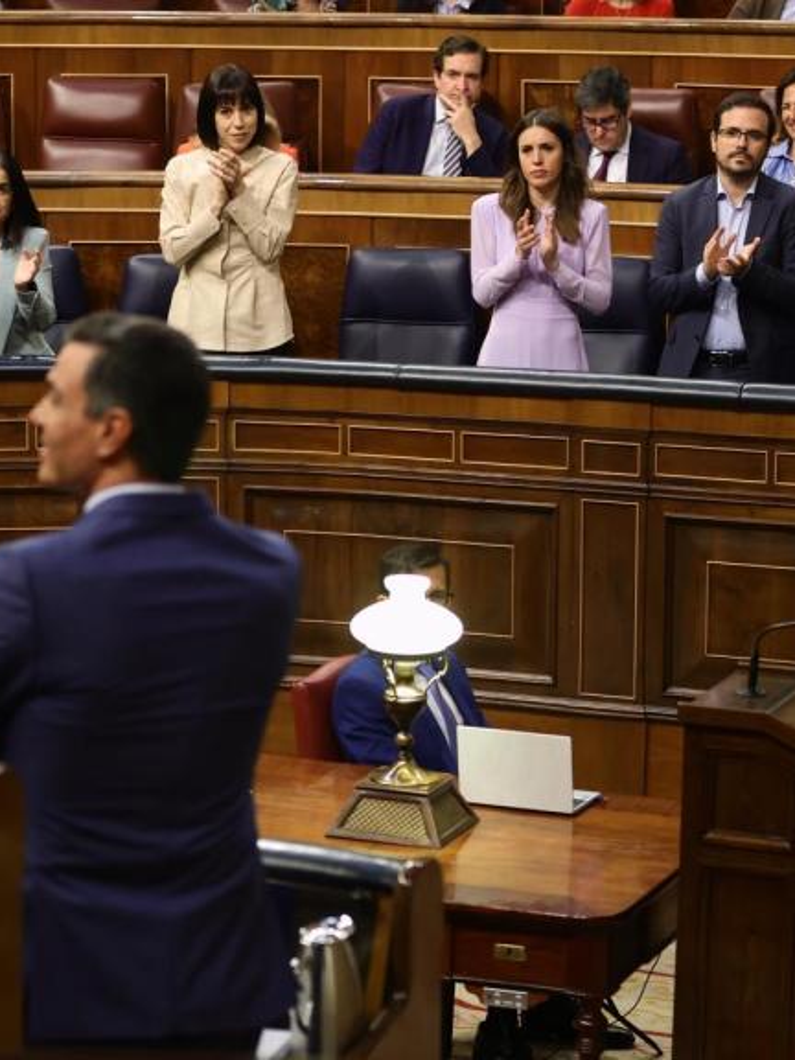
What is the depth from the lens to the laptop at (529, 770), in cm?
839.1
